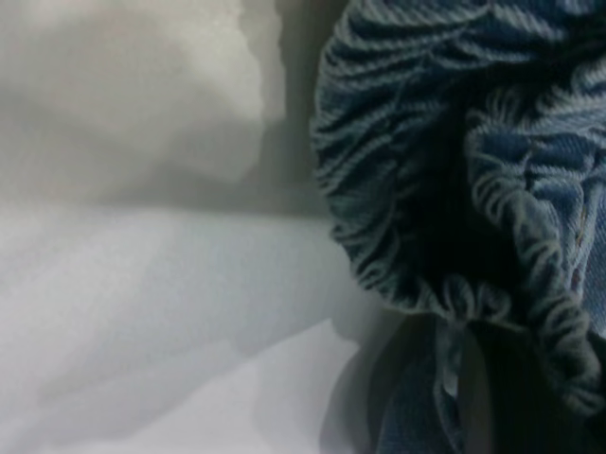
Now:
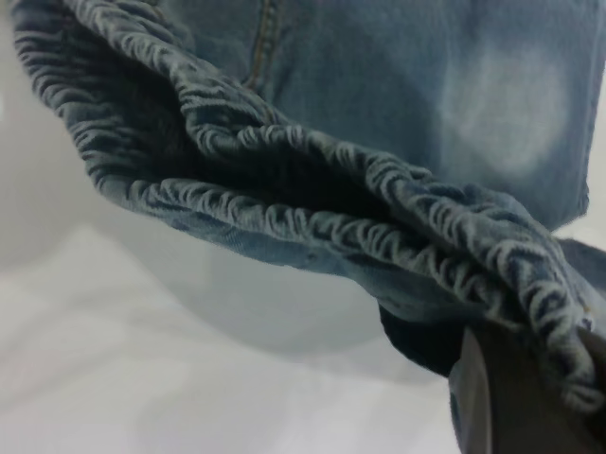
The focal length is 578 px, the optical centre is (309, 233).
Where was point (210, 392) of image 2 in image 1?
out of view
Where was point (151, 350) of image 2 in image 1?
out of view
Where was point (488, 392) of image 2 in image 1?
on the gripper
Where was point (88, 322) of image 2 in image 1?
out of view
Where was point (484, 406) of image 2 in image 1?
on the gripper
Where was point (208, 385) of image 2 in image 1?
out of view
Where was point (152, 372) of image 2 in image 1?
out of view
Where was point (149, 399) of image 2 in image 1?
out of view
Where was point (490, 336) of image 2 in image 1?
on the gripper
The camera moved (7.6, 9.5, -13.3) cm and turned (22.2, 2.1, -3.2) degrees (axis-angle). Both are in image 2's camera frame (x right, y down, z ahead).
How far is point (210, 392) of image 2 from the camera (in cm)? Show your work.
Same point in image 1: out of view, so can't triangulate
Depth ~ 30.6 cm
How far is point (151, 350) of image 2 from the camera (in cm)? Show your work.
Same point in image 1: out of view, so can't triangulate
Depth ~ 27.7 cm
